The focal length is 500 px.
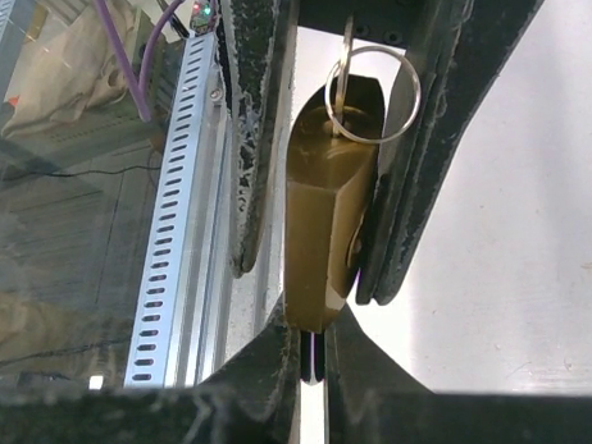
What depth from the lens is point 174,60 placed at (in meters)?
0.532

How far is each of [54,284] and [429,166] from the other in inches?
21.98

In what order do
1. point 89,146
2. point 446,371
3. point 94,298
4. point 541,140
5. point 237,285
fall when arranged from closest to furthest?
point 446,371 → point 541,140 → point 237,285 → point 94,298 → point 89,146

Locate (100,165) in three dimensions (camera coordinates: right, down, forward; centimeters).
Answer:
(-28.2, -8.1, 73.7)

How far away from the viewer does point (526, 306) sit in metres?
0.264

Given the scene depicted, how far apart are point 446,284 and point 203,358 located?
6.91 inches

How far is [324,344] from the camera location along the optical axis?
10.4 centimetres

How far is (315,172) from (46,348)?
495 millimetres

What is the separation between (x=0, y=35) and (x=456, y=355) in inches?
29.15

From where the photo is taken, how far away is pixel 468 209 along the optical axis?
0.988 feet

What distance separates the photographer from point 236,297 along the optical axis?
1.172 ft

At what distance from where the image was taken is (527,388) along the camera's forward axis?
248 millimetres

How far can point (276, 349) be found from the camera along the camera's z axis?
9.7 cm

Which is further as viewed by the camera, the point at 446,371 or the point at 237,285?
the point at 237,285

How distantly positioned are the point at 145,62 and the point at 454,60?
470 mm

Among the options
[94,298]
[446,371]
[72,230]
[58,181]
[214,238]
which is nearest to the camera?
[446,371]

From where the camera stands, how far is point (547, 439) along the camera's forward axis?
0.102ft

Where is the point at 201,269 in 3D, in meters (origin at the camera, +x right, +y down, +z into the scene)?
(-0.071, 0.036, 0.380)

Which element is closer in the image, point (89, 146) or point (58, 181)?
point (58, 181)

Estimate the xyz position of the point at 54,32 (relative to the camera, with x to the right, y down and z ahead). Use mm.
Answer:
(-416, -326, 889)

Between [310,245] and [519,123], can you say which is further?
[519,123]

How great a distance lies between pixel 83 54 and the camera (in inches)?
35.34

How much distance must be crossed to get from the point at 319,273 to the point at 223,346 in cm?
26.7
